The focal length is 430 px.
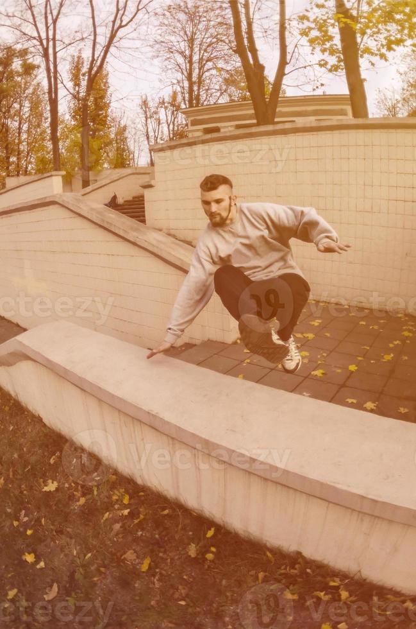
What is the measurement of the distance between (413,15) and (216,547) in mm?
10617

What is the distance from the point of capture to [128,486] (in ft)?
12.4

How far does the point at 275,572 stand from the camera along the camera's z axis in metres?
2.75

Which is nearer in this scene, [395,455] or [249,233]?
[395,455]

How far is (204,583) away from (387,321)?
4.90 metres

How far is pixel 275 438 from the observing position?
2633 millimetres

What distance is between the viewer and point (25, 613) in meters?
2.93

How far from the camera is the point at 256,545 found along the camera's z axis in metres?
2.94

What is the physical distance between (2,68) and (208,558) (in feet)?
92.8

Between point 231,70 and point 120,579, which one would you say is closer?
point 120,579

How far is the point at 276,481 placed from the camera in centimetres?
246

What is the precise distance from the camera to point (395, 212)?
6.61 metres

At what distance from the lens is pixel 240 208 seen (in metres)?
2.90

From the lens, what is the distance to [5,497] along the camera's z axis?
4125 millimetres

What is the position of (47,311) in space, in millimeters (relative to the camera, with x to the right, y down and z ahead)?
(-3508, -63, 9328)

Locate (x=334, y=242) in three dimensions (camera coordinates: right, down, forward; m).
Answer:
(0.74, -0.42, 2.51)

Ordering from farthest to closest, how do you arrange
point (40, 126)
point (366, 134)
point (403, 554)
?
point (40, 126), point (366, 134), point (403, 554)

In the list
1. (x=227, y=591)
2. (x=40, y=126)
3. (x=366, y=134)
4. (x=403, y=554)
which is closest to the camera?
(x=403, y=554)

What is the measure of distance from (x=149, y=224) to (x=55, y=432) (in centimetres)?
567

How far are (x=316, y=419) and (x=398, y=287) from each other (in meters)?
4.76

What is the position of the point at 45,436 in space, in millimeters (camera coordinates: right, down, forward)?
(-1812, 1359, 4762)

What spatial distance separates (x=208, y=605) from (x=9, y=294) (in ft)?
32.6

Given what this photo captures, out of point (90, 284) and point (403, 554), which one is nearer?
point (403, 554)
